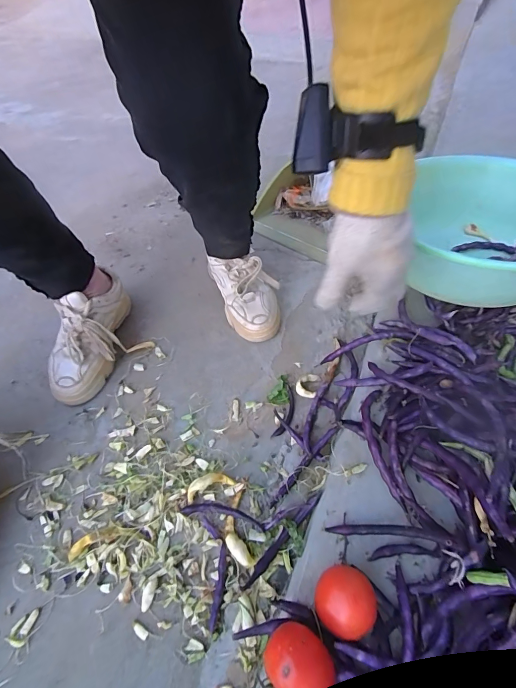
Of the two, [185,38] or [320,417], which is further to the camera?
[320,417]

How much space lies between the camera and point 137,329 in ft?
2.15

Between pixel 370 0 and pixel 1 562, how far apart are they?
0.65m

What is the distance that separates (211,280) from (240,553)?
47.8 centimetres

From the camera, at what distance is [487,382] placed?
46.2cm

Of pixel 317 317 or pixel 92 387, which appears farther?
pixel 317 317

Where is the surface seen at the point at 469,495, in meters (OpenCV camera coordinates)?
(0.211, 0.152, 0.373)

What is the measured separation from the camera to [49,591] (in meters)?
0.42

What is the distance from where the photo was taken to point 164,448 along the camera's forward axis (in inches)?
20.29

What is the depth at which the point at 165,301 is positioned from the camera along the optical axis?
27.49 inches

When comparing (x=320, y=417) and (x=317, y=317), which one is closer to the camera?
(x=320, y=417)

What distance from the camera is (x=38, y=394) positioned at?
22.68 inches

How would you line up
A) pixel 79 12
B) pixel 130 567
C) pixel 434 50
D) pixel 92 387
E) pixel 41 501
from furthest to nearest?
pixel 79 12
pixel 92 387
pixel 41 501
pixel 130 567
pixel 434 50

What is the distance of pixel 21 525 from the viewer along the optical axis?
461mm

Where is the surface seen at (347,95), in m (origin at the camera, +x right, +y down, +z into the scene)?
(0.074, -0.206, 0.309)

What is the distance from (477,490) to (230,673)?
1.000 feet

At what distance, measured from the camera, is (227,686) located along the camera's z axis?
0.37 meters

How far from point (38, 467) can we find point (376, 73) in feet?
1.90

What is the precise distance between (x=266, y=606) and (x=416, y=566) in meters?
0.17

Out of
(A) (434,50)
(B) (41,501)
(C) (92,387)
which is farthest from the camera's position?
(C) (92,387)

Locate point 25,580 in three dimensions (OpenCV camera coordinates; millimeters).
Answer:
(-265, 269, 424)

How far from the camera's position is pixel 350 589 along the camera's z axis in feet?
1.06

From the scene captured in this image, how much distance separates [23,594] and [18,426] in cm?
21.7
